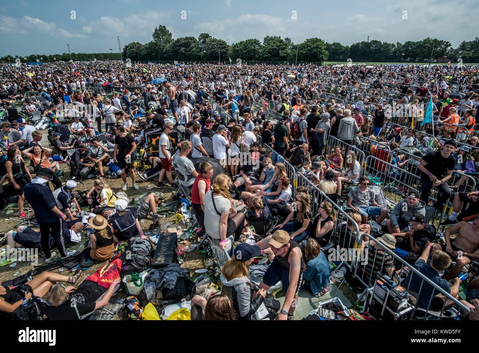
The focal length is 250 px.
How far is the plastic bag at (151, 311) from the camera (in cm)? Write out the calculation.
Opposite edges: (141, 318), (160, 318)
True size ~ 28.1 cm
Apparent size = 160 - 141 = 19 px
Depth = focal length * true size / apparent size = 250 * 28.1 / 19 = 369.7 cm
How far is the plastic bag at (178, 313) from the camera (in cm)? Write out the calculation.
Opposite edges: (166, 319), (191, 319)
True size ~ 35.6 cm
Apparent size = 191 - 166 = 25 px
Depth = focal length * true size / apparent size = 250 * 35.6 / 25 = 356.0 cm
